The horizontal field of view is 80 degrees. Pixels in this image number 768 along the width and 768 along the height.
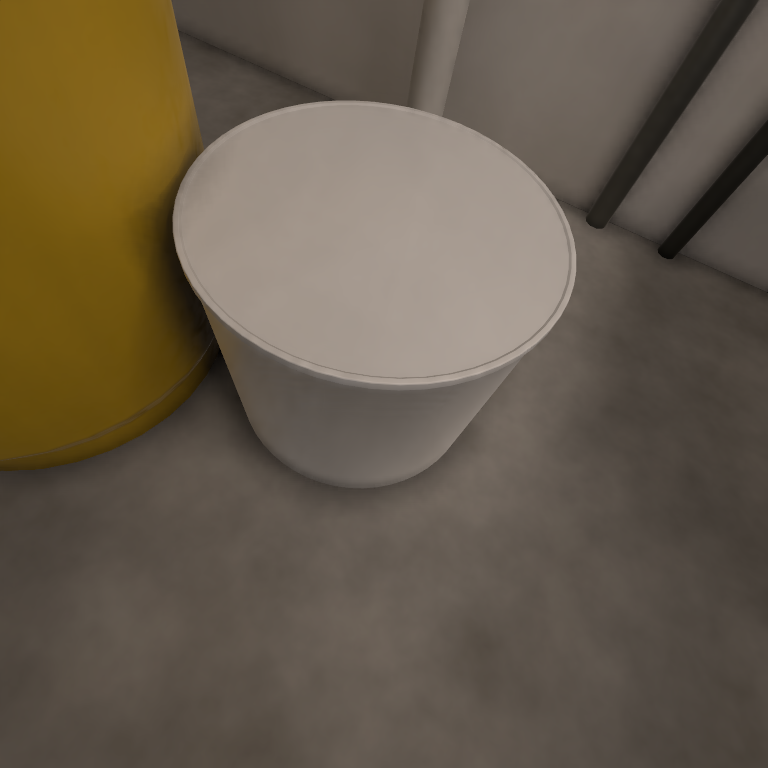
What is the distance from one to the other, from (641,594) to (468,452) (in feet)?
0.893

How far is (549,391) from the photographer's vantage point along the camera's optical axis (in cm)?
71.0

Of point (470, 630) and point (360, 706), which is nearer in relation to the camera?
point (360, 706)

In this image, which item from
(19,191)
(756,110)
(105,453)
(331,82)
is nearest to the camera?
(19,191)

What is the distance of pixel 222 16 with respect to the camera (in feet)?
3.337

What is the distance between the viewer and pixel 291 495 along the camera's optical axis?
578 millimetres

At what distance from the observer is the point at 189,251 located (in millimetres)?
369

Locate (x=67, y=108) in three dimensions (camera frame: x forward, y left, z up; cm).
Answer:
(28.6, 19.7, 17.2)

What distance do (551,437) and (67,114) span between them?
0.635 meters

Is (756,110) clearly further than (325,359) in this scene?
Yes

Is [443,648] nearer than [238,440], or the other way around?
[443,648]

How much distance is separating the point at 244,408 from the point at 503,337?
0.347 m

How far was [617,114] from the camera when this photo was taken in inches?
31.34

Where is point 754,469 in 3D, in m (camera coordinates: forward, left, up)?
(0.687, -0.555, -0.128)

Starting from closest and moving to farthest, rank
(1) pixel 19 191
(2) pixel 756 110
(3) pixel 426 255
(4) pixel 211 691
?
1. (1) pixel 19 191
2. (3) pixel 426 255
3. (4) pixel 211 691
4. (2) pixel 756 110

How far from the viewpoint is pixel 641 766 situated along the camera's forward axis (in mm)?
483

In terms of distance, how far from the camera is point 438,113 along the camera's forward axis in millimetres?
825

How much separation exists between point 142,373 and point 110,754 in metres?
0.366

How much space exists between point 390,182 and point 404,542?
16.18 inches

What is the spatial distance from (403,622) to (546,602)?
0.580 feet

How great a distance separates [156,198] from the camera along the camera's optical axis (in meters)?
0.389

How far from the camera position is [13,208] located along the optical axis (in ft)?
0.964

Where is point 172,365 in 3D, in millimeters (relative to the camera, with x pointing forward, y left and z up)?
(522, 241, 21)
